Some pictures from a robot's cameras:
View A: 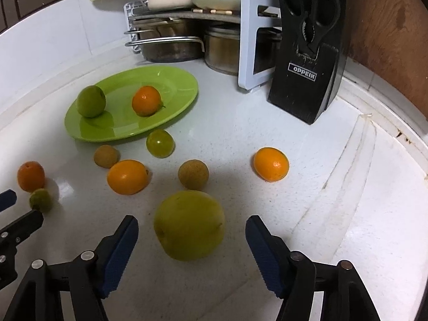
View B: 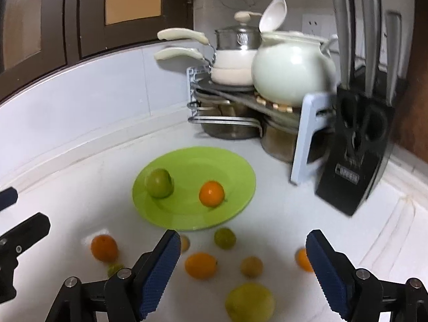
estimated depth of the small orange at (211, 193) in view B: 12 in
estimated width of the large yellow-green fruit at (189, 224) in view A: 2 in
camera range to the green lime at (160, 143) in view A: 7 in
